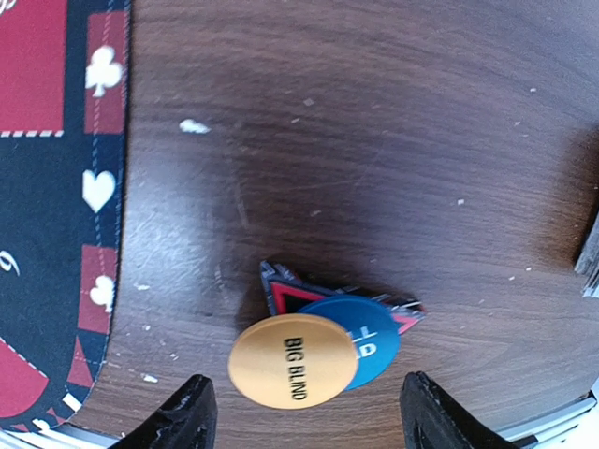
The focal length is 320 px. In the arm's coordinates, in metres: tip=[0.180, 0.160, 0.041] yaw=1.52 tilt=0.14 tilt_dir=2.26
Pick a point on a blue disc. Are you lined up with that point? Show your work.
Blue disc: pixel (372, 329)
Going straight down, the gripper lands at: (304, 363)
Gap right in the image ≈ 0.027 m
Gap up in the image ≈ 0.007 m
Image right, in the arm's axes = (cos(yaw), sin(yaw)) = (cos(1.52), sin(1.52)) = (0.051, 0.999)
Image up, in the arm's axes = (-sin(yaw), cos(yaw)) = (-0.999, 0.051)
Move = gap right × image right + gap up × image up = 0.027 × (0.051, 0.999) + 0.007 × (-0.999, 0.051) = (-0.006, 0.027) m
Goal = tip + move = (0.180, 0.160) + (-0.006, 0.027) = (0.174, 0.187) m
Distance to move = √((-0.006)² + 0.027²) = 0.028 m
Lined up (within 0.02 m)? 0.028 ≥ 0.02, so no
